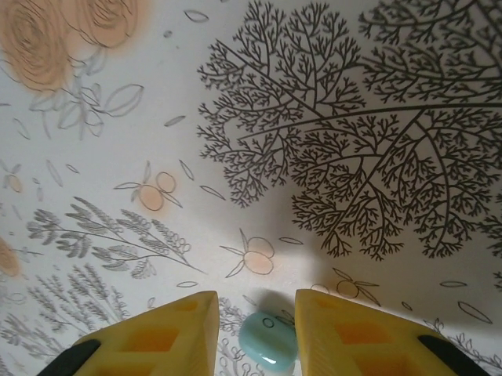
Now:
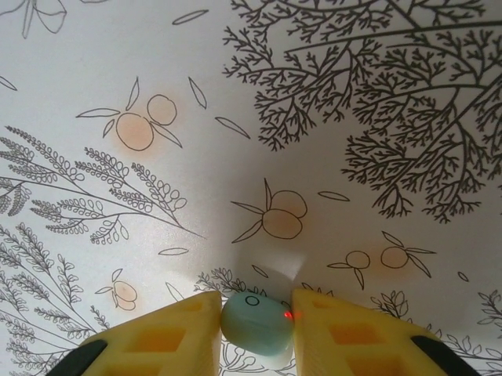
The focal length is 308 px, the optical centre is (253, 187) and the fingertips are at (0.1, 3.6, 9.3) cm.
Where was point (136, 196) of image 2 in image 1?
[157, 243]
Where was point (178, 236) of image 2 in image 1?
[188, 272]
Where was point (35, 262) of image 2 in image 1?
[98, 292]
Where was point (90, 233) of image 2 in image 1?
[130, 270]
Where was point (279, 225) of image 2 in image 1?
[256, 263]
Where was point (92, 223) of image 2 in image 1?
[131, 263]
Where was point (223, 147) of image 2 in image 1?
[208, 207]
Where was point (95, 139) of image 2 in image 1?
[127, 203]
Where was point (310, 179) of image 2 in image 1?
[271, 228]
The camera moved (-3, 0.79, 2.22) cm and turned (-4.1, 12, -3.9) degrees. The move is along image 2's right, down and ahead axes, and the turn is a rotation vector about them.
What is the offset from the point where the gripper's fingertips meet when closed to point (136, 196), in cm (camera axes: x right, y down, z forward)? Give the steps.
Same point in image 1: (157, 243)
Lens distortion: small
With the camera's turn undone = (157, 243) rotated by (4.1, -12, 3.9) degrees = (78, 215)
Disparity in x = 78 − 136 = -58 px
Pixels from centre = 78 − 253 = -175 px
Depth = (focal length × move right − pixels from centre × move ahead) / disparity = (308 × (-3) − (-175) × 2.22) / (-58) = (-924 − (-388.5)) / (-58) = -535.5 / (-58) = 9.2 cm
Right of the camera = (x − centre x) × depth / focal length = (136 − 253) × 9.2 / 308 = -3.5 cm
Down from the camera = (y − centre y) × depth / focal length = (196 − 187) × 9.2 / 308 = 0.3 cm
Offset = (right, down, depth) − fingertips = (-3.5, 0.3, 9.2) − (0.1, 3.6, 9.3) = (-3.6, -3.3, -0.1) cm
Between the fingers? no
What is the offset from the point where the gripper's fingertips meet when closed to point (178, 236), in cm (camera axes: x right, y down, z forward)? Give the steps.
Same point in image 1: (188, 272)
Lens distortion: small
With the camera's turn undone = (188, 272) rotated by (4.1, -12, 3.9) degrees = (113, 247)
Disparity in x = 113 − 178 = -65 px
Pixels from centre = 113 − 253 = -140 px
Depth = (focal length × move right − pixels from centre × move ahead) / disparity = (308 × (-3) − (-140) × 2.22) / (-65) = (-924 − (-310.8)) / (-65) = -613.2 / (-65) = 9.4 cm
Right of the camera = (x − centre x) × depth / focal length = (178 − 253) × 9.4 / 308 = -2.3 cm
Down from the camera = (y − centre y) × depth / focal length = (236 − 187) × 9.4 / 308 = 1.5 cm
Offset = (right, down, depth) − fingertips = (-2.3, 1.5, 9.4) − (0.1, 3.6, 9.3) = (-2.4, -2.1, 0.1) cm
Between the fingers? no
